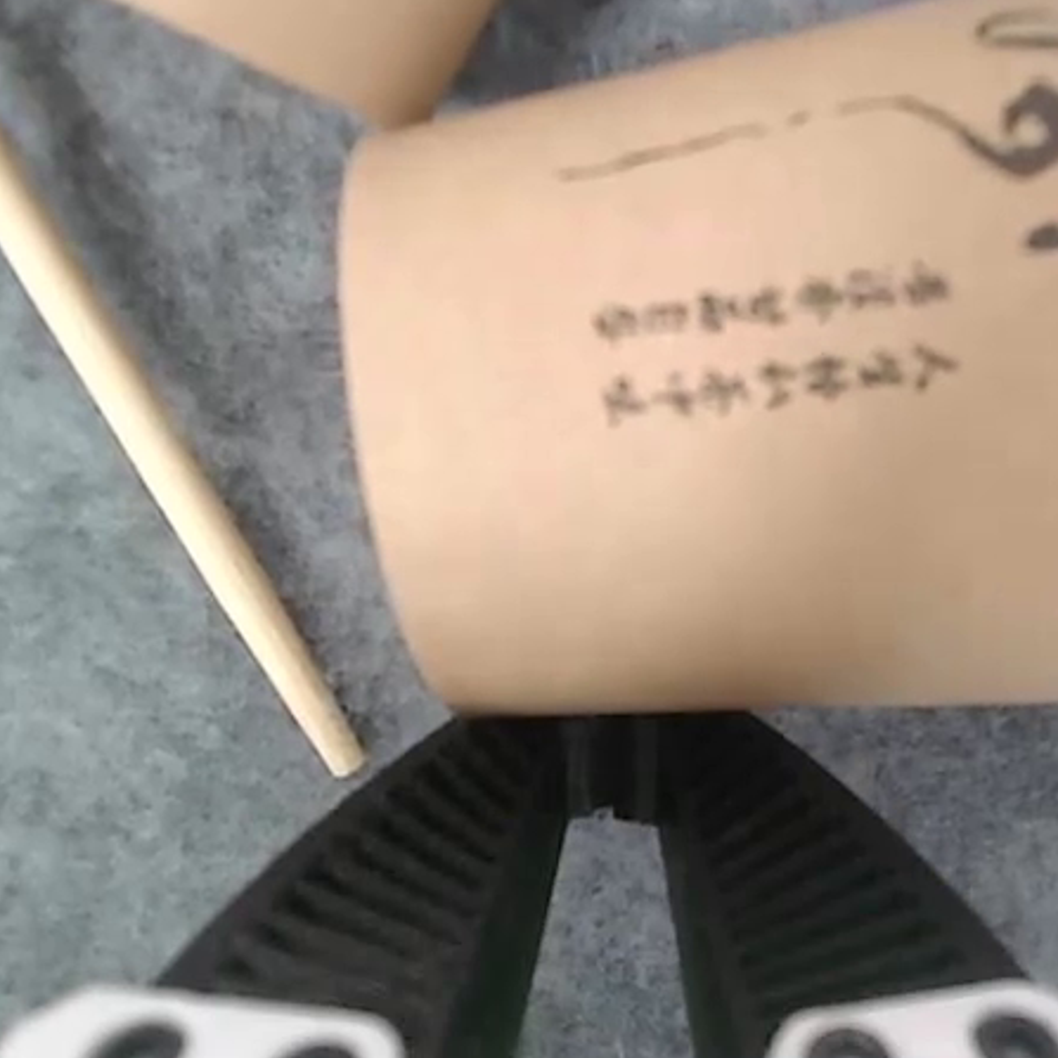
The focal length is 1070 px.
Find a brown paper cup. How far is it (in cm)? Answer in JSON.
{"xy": [950, 351], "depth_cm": 7.3}
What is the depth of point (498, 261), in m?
0.08
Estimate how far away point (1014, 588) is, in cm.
7.6
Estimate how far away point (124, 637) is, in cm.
12.6
